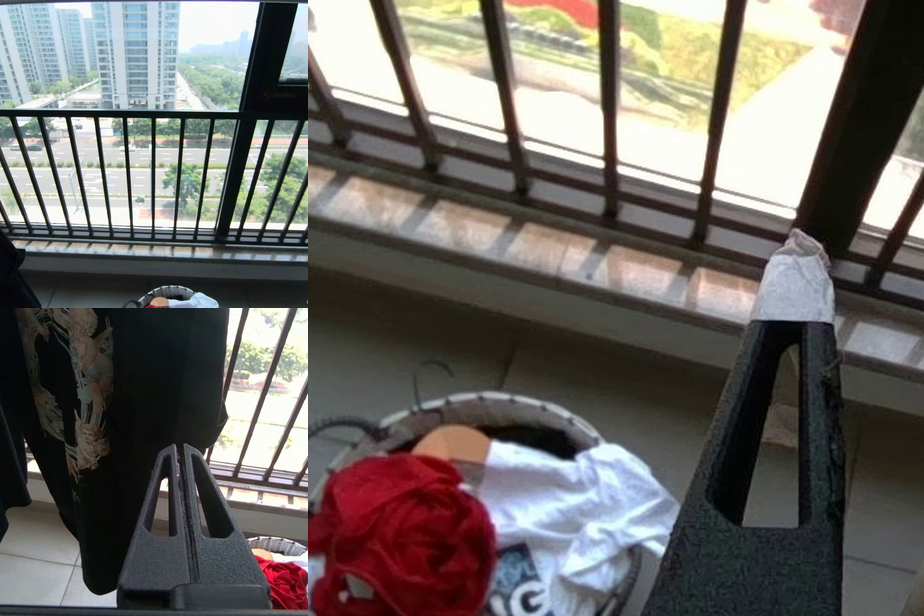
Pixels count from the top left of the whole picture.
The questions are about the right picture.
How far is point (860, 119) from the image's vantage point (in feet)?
3.02

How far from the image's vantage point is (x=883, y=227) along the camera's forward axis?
1.14 metres

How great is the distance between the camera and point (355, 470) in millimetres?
1026

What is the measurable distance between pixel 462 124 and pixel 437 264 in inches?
9.00

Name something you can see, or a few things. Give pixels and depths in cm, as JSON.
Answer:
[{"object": "garment", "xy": [404, 560], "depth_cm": 95.0}, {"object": "laundry basket", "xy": [518, 408], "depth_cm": 111.5}]

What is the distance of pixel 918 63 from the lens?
812 millimetres

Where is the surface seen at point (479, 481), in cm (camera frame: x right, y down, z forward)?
(-15.2, 20.6, 107.3)

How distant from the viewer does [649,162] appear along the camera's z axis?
1.18 meters

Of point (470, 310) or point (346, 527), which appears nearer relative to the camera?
point (346, 527)

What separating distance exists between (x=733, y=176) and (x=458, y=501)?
21.30 inches

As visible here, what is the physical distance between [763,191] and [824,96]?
24.3 centimetres

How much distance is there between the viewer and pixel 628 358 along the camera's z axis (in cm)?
148.1

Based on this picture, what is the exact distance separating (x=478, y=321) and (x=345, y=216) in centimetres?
30.5

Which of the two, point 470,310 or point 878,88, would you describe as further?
point 470,310

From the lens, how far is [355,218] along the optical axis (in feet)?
4.25

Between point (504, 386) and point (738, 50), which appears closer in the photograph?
point (738, 50)

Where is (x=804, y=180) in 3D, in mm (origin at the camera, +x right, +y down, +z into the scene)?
(256, -175, 1127)

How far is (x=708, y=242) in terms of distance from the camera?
3.938ft
